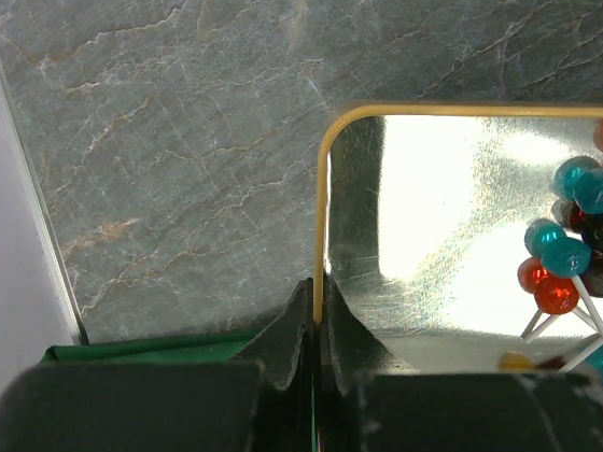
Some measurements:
[INFO] lens-to-pixel (216, 238) distance: 23.9 centimetres
[INFO] pixel (555, 253) distance from viewpoint: 15.0 centimetres
[INFO] pixel (260, 267) depth estimate: 23.4 centimetres
[INFO] pixel (576, 183) depth value: 14.8 centimetres
[INFO] line length pixel (13, 355) to pixel (576, 183): 38.4 centimetres
[INFO] less depth (pixel (13, 355) vs pixel (28, 34)): pixel (28, 34)
[INFO] estimated 3D distance, pixel (28, 34) to pixel (260, 267): 18.8 centimetres
